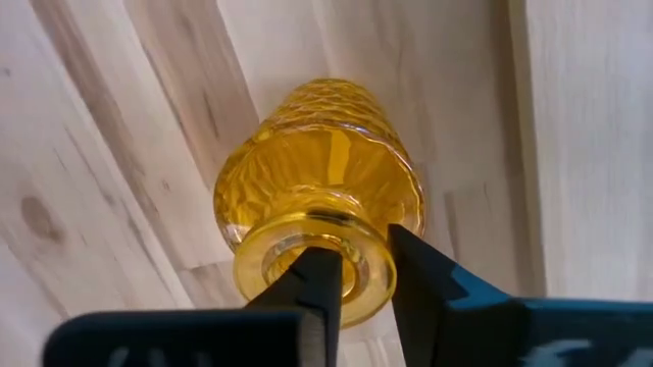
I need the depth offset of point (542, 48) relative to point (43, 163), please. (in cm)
approximately -6.7 centimetres

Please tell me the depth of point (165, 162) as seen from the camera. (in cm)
approximately 18.7 centimetres

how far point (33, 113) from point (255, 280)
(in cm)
approximately 17.9 centimetres

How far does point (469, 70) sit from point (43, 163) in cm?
approximately 24.1 centimetres

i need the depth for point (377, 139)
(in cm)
approximately 10.0 centimetres

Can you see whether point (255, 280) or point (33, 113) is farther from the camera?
point (33, 113)

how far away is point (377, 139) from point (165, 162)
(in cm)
approximately 13.9 centimetres

